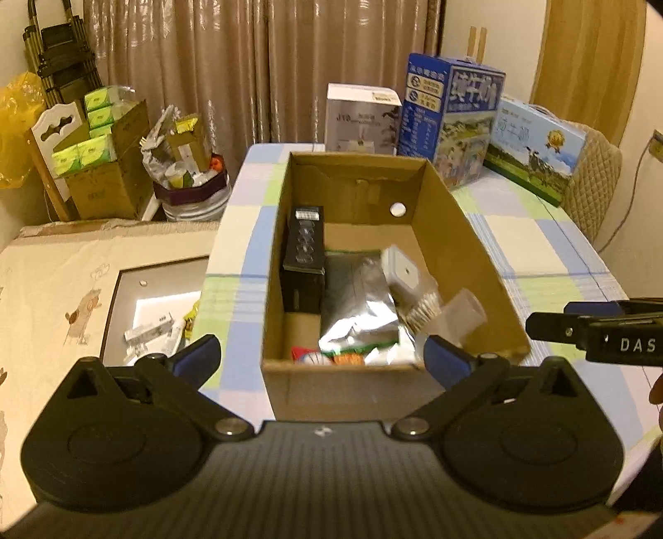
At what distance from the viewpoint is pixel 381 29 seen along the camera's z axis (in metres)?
1.151

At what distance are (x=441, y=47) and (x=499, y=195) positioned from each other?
41.50 inches

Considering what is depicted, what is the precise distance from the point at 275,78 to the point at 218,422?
5.185ft

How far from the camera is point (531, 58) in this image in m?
0.589

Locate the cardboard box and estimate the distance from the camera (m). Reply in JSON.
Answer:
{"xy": [439, 195], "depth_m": 0.400}

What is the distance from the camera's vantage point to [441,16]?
1063 millimetres

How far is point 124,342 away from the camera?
0.578 meters

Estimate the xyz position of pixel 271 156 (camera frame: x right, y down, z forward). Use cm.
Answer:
(-12.3, -25.2, 69.6)

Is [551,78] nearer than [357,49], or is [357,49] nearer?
[551,78]

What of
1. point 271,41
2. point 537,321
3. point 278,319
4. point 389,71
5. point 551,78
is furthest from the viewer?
point 389,71

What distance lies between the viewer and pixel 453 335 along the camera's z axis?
0.275 meters

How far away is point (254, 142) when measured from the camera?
158.5 centimetres

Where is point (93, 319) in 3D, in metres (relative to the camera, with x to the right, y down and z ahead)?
(-0.625, 0.153, 0.659)

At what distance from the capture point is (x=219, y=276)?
16.88 inches

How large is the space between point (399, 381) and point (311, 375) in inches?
2.62

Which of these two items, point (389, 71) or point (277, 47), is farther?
point (389, 71)

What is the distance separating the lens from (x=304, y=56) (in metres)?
1.284

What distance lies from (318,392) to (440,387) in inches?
3.91
